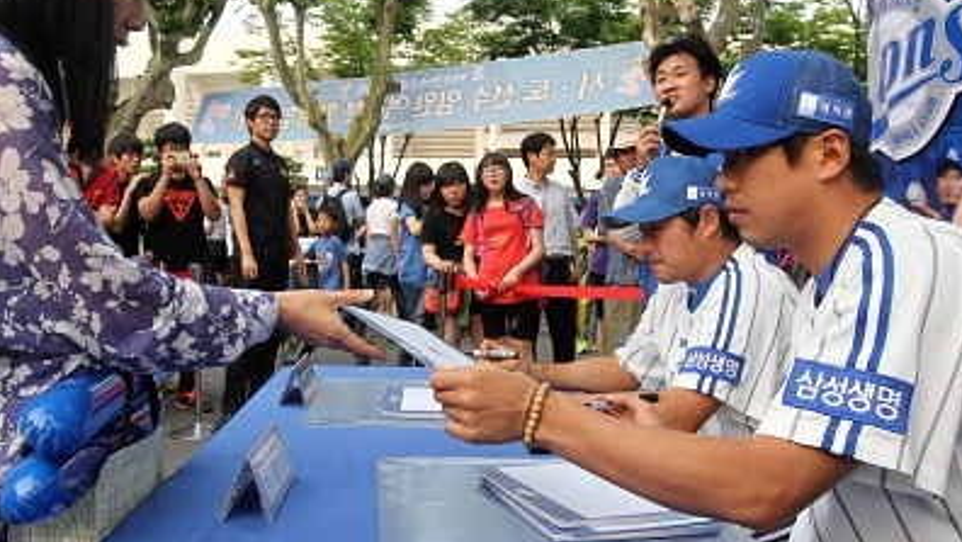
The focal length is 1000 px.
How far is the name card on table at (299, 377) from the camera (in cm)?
227.7
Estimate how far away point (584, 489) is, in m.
1.496
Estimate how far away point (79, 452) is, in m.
1.145
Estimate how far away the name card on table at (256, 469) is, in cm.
142.2
